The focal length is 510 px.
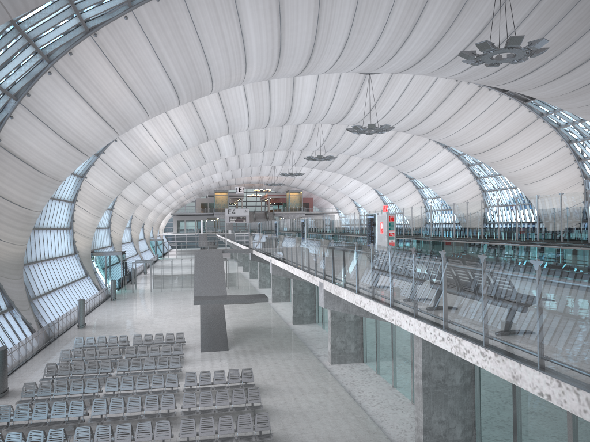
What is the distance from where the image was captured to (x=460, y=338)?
21.0 feet

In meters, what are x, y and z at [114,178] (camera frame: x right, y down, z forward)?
(-15.78, -3.75, 44.64)

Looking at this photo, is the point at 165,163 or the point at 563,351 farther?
the point at 165,163

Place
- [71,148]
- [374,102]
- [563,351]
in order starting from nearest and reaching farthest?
[563,351] → [71,148] → [374,102]

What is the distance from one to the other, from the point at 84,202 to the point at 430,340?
4184 centimetres

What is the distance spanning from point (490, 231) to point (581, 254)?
20.0ft

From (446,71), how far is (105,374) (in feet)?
92.9

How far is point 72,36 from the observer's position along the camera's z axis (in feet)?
73.1

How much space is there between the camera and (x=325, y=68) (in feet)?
108

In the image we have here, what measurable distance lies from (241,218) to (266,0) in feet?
44.4

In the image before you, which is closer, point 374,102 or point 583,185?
point 374,102

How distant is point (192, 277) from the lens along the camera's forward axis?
169 feet

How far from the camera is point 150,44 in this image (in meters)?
24.6

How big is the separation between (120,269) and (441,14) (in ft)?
123

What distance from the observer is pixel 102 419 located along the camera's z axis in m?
16.0

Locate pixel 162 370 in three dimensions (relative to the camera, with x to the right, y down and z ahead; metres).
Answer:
(-5.96, 6.71, 22.92)

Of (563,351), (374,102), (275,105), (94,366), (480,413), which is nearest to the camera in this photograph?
(563,351)

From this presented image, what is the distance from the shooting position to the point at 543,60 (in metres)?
31.9

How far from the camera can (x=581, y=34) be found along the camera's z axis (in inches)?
1164

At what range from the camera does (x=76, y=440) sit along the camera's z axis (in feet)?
50.7

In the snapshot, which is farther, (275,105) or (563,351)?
(275,105)

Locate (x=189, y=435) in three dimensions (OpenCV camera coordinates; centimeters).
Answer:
(-300, 611, 1450)

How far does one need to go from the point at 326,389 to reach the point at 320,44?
62.0 ft
